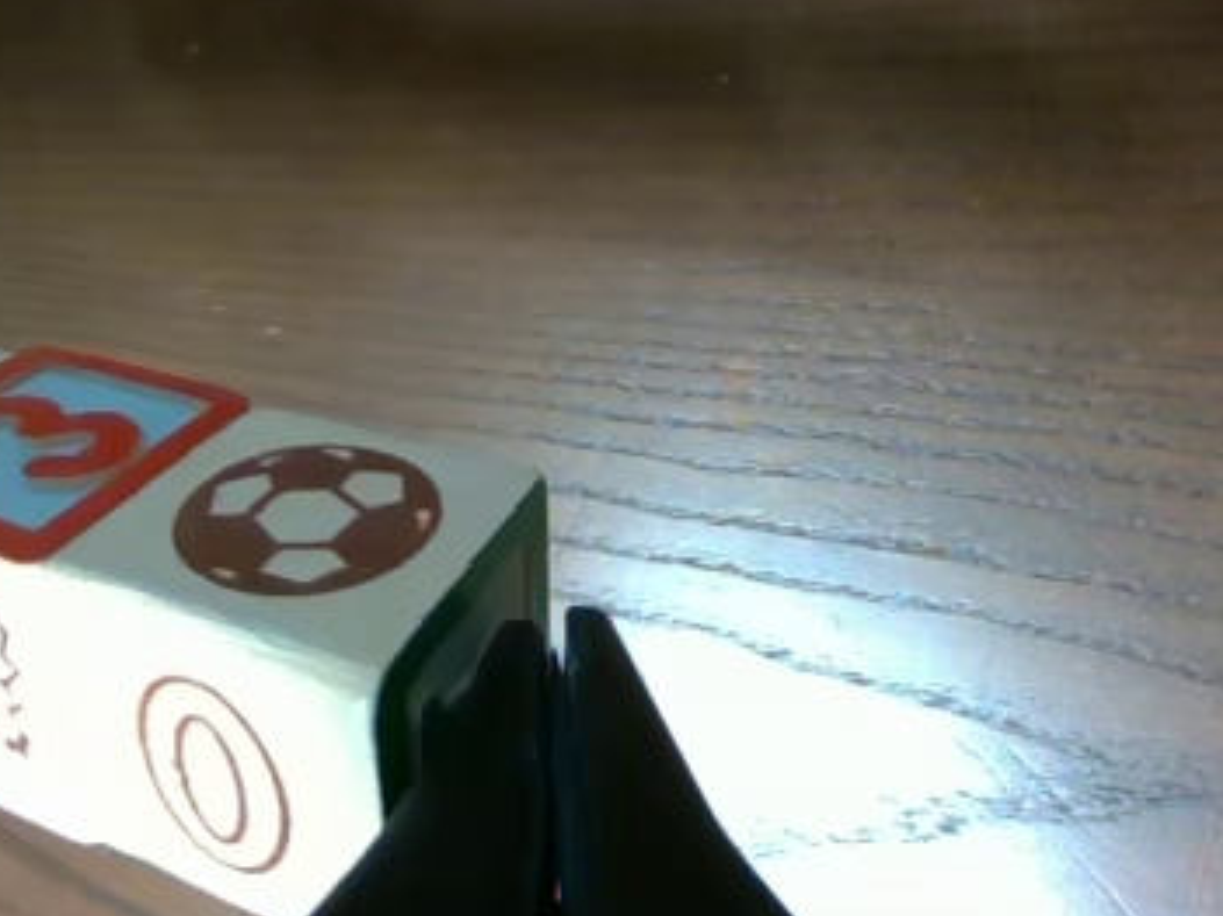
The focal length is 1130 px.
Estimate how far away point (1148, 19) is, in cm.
15.5
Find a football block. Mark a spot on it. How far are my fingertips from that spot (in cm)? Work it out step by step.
Where the fingertips would meet: at (520, 710), depth ~ 9.5 cm
Football block: at (165, 583), depth ~ 9.0 cm
Forward = object depth - fingertip depth = 9.0 - 9.5 = -0.5 cm
Right of the fingertips ~ -2.8 cm
Down from the fingertips ~ -1.2 cm
Total distance = sqrt(forward**2 + right**2 + down**2) = sqrt((-0.5)**2 + (-2.8)**2 + (-1.2)**2) = 3.1 cm
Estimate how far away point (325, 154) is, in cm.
21.2
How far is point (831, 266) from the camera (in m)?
0.175
